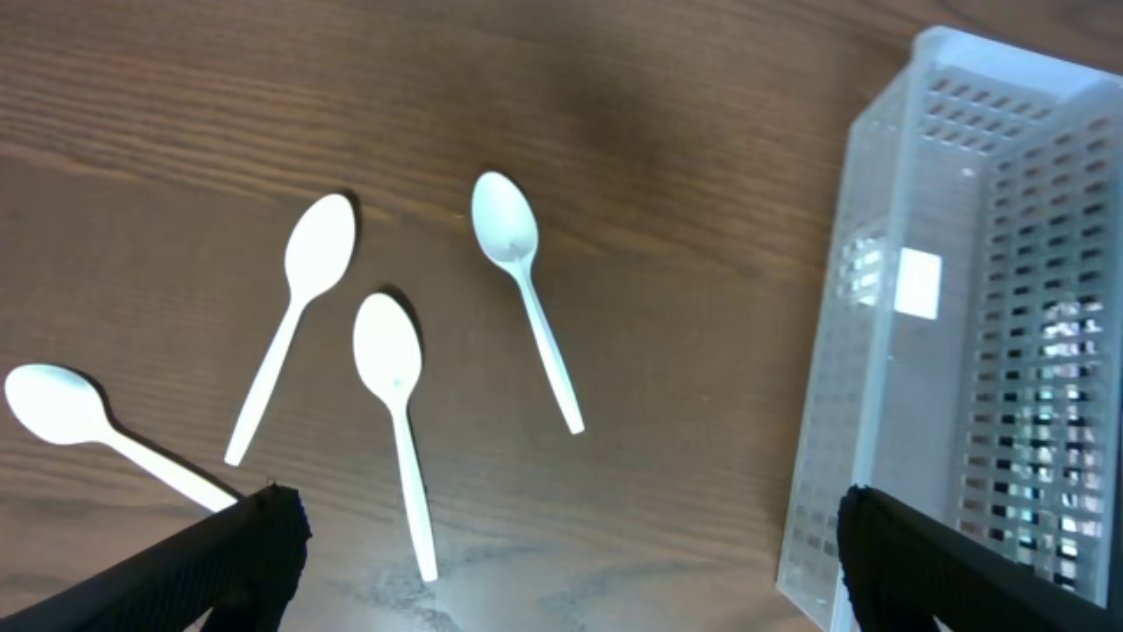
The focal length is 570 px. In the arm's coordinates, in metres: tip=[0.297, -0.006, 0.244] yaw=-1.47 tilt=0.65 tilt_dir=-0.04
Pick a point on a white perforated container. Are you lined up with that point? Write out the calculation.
White perforated container: pixel (960, 409)
Going straight down, the gripper lands at: (519, 451)
Error right in the picture ≈ 0.292 m
Error up in the picture ≈ 0.028 m
Picture right, in the arm's axes = (cos(yaw), sin(yaw)) = (cos(-1.47), sin(-1.47)) = (0.101, -0.995)
Picture up, in the arm's axes = (-sin(yaw), cos(yaw)) = (0.995, 0.101)
Move = error right · picture right + error up · picture up = 0.292 · (0.101, -0.995) + 0.028 · (0.995, 0.101) = (0.057, -0.288) m
Goal = tip + move = (0.297, -0.006) + (0.057, -0.288) = (0.354, -0.294) m
Length of the move = √(0.057² + (-0.288)²) = 0.294 m
Lined up (within 0.02 m)? 0.294 ≥ 0.02, so no
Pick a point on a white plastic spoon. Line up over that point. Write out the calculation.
White plastic spoon: pixel (321, 243)
Going straight down, the gripper lands at: (519, 451)
Error right in the picture ≈ -0.123 m
Error up in the picture ≈ 0.123 m
Picture right, in the arm's axes = (cos(yaw), sin(yaw)) = (cos(-1.47), sin(-1.47)) = (0.101, -0.995)
Picture up, in the arm's axes = (-sin(yaw), cos(yaw)) = (0.995, 0.101)
Move = error right · picture right + error up · picture up = -0.123 · (0.101, -0.995) + 0.123 · (0.995, 0.101) = (0.110, 0.135) m
Goal = tip + move = (0.297, -0.006) + (0.110, 0.135) = (0.407, 0.129) m
Length of the move = √(0.110² + 0.135²) = 0.174 m
Lined up already (within 0.02 m)? 0.174 ≥ 0.02, so no
